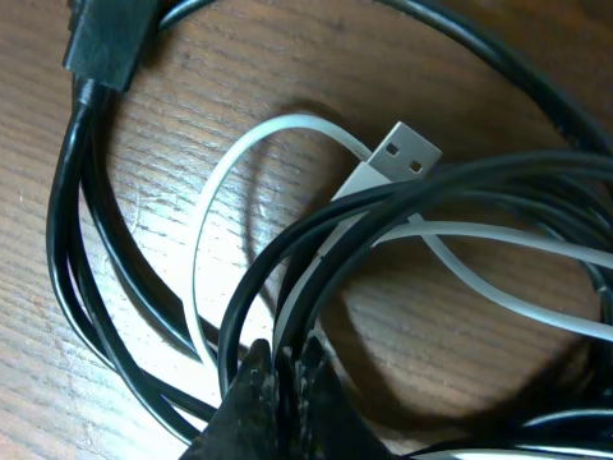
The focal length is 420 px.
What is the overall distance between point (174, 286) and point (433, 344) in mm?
75

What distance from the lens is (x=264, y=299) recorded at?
0.12m

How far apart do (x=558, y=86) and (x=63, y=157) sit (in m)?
0.12

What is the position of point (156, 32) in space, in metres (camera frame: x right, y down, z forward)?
(-0.038, -0.050, 0.102)

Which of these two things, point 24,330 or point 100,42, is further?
point 24,330

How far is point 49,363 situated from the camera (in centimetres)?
12.8

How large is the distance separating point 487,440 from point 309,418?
0.253 ft

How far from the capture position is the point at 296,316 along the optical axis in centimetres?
9.9

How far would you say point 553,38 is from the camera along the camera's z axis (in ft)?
0.33

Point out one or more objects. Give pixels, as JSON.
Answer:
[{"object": "black cable", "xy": [484, 173]}, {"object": "white cable", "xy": [193, 256]}]

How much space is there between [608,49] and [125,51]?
113 mm

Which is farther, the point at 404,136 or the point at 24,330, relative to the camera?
the point at 24,330

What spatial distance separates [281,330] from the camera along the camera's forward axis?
0.10 metres

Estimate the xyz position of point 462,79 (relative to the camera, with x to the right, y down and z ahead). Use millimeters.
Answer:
(37, -36, 102)

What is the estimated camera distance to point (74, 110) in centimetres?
10.3

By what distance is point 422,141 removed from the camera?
0.333 feet

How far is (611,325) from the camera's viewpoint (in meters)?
0.11
